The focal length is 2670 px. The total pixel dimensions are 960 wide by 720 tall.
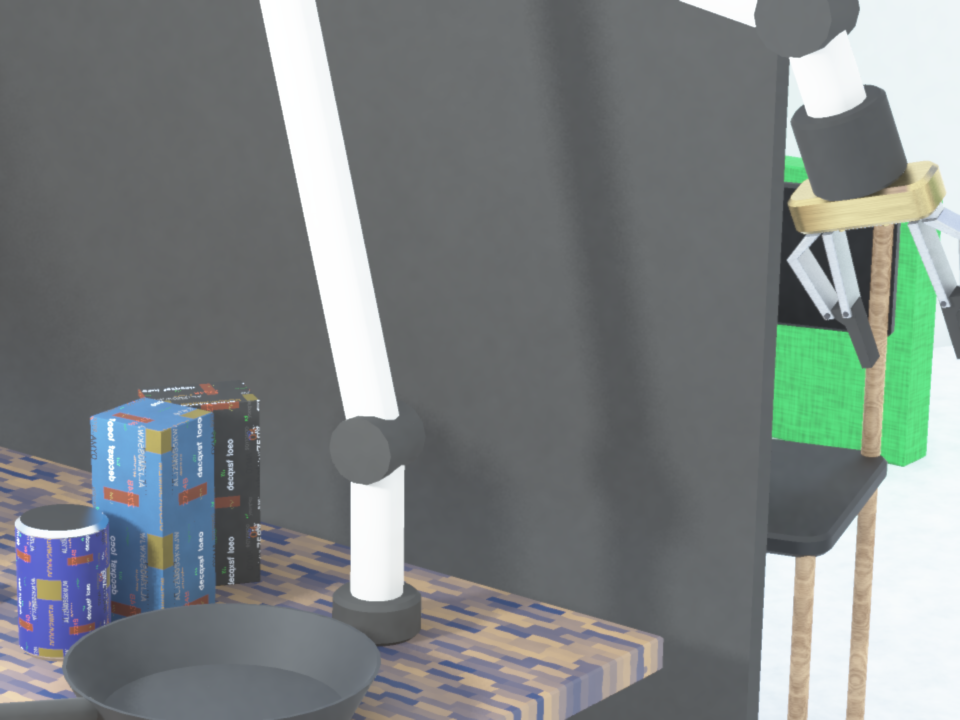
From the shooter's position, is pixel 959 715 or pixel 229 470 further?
pixel 959 715

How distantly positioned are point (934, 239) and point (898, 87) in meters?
4.19

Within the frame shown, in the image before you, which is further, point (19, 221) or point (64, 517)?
point (19, 221)

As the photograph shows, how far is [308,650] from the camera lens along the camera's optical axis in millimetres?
2106

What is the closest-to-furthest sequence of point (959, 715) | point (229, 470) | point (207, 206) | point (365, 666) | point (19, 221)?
point (365, 666) < point (229, 470) < point (207, 206) < point (19, 221) < point (959, 715)

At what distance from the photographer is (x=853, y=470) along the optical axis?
3.84 meters

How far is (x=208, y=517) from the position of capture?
2.20m

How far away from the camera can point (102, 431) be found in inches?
85.14

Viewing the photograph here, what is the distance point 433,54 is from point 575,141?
0.550 ft

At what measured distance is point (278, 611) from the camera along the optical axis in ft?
6.97

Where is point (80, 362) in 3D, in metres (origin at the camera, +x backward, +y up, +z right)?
(-2.750, -0.003, -0.411)

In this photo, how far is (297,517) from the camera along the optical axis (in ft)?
8.54

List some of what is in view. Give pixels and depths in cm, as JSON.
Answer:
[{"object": "can", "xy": [61, 577], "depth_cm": 210.6}]

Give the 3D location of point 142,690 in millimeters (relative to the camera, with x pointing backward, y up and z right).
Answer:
(-2066, -255, -261)

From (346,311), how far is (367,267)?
0.131 ft

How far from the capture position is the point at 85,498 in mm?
2516

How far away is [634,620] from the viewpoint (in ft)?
7.79

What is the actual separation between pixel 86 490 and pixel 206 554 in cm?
36.5
